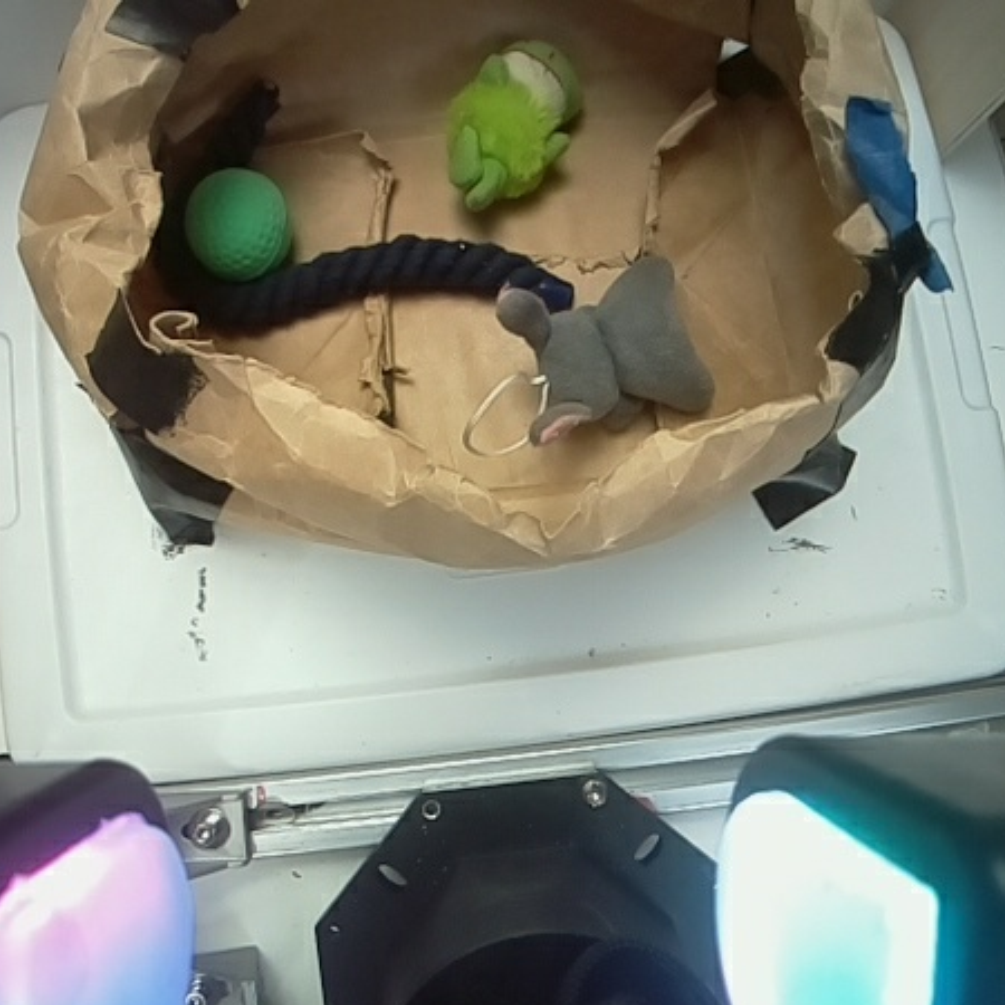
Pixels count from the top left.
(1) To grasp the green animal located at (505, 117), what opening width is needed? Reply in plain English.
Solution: 4.4 centimetres or so.
